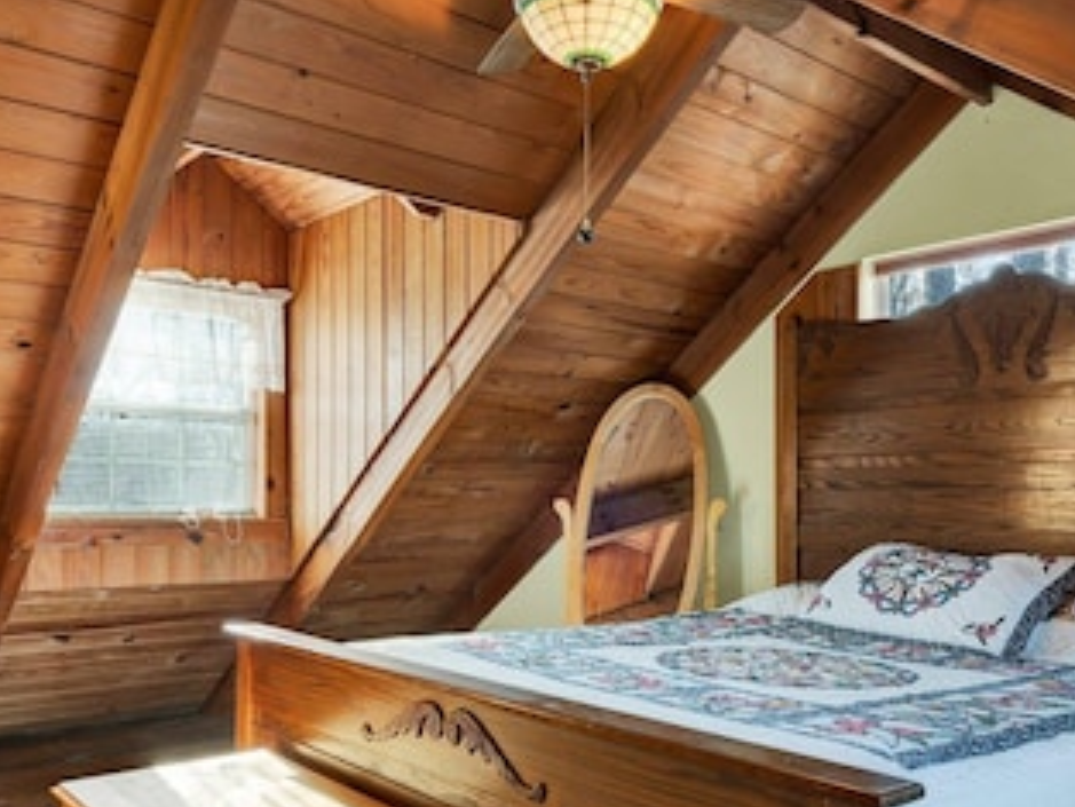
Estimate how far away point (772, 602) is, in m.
3.391
